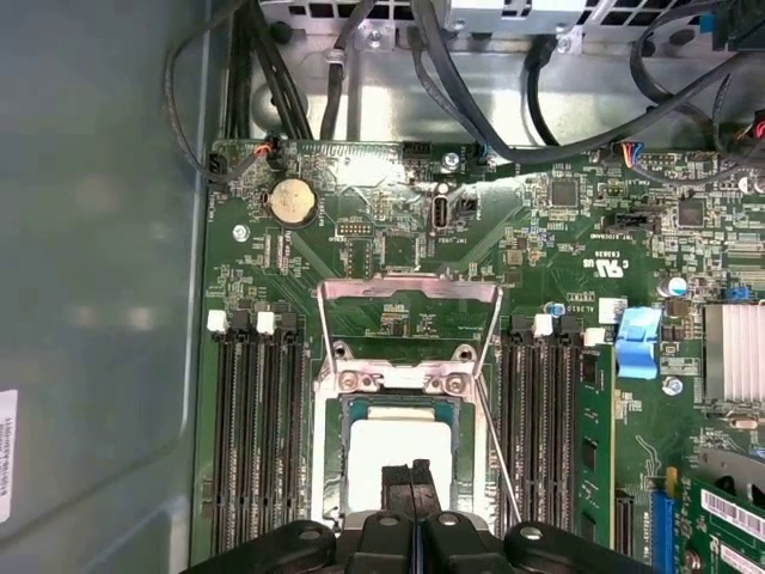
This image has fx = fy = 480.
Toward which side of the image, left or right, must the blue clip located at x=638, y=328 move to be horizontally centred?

left

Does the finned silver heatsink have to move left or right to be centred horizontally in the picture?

left

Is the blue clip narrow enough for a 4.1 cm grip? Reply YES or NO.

YES

